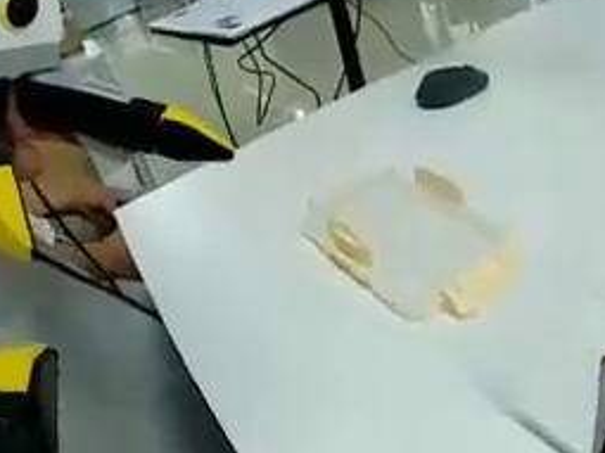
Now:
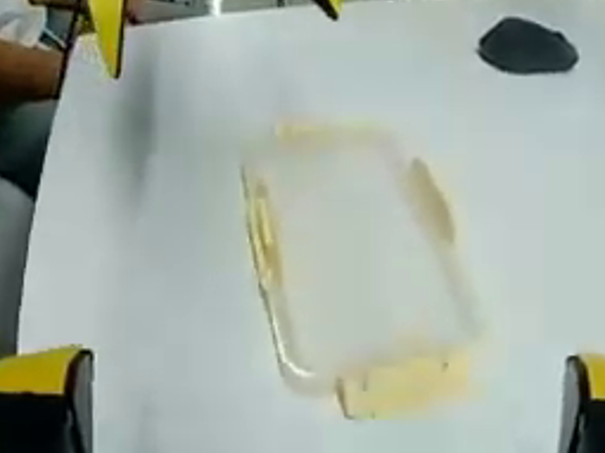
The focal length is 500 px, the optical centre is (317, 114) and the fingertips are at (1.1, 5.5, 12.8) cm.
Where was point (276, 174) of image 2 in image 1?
[337, 213]
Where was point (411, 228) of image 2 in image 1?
[433, 209]
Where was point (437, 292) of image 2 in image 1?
[470, 231]
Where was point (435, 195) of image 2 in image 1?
[440, 181]
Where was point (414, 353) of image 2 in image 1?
[473, 262]
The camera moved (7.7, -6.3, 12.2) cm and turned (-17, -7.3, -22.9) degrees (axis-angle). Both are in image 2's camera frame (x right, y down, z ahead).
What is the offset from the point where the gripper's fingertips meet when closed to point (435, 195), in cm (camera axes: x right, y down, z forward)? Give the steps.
Match in image 1: (440, 181)
Lens distortion: small
With the camera's turn undone = (440, 181) rotated by (17, 7.3, 22.9) degrees = (500, 92)
Parallax in y = 92 - 195 = -103 px
Pixels from centre = 92 - 114 = -22 px
Depth = (focal length · move down - pixels from centre · move ahead) / parallax = (500 · (-6.3) - (-22) · 12.2) / (-103) = (-3150 - (-268.4)) / (-103) = -2881.6 / (-103) = 28.0 cm
Right of the camera ≈ 6.8 cm
Down from the camera ≈ 4.7 cm
Offset = (right, down, depth) - fingertips = (6.8, 4.7, 28.0) - (1.1, 5.5, 12.8) = (5.7, -0.8, 15.2) cm
Between the fingers? no
